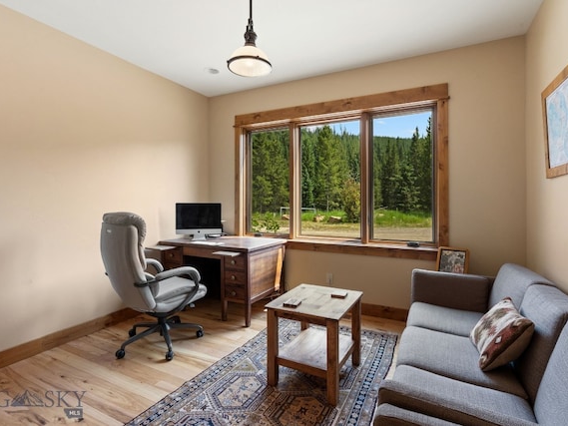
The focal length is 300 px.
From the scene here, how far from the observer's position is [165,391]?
1.98 metres

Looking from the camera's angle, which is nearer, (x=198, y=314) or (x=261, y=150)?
(x=198, y=314)

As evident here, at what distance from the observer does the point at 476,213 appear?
2864 mm

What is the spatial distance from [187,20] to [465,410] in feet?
10.1

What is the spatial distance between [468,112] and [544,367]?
2376mm

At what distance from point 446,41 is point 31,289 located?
168 inches

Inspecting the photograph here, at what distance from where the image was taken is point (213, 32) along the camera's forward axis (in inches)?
106

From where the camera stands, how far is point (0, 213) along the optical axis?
2.32 m

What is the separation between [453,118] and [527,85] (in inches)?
23.6

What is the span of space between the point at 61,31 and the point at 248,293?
9.62 feet

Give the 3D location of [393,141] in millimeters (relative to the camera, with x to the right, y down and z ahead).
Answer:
(1209, -792, 3324)

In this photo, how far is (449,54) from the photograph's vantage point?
9.72 feet

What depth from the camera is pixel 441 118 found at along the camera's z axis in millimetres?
2982

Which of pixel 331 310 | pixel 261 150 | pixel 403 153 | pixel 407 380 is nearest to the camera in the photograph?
pixel 407 380

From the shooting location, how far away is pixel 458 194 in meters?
2.93

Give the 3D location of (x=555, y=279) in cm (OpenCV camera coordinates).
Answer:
(182, 45, 203)

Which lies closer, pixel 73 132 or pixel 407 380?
pixel 407 380

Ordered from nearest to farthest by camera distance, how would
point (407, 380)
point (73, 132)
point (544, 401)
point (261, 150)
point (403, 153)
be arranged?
1. point (544, 401)
2. point (407, 380)
3. point (73, 132)
4. point (403, 153)
5. point (261, 150)

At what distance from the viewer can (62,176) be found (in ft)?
8.87

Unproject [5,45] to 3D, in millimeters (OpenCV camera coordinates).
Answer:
(-2149, -1294, 2333)

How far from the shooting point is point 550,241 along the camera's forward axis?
2.15 m

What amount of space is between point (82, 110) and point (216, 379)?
2.67 metres

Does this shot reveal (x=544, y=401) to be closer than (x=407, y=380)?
Yes
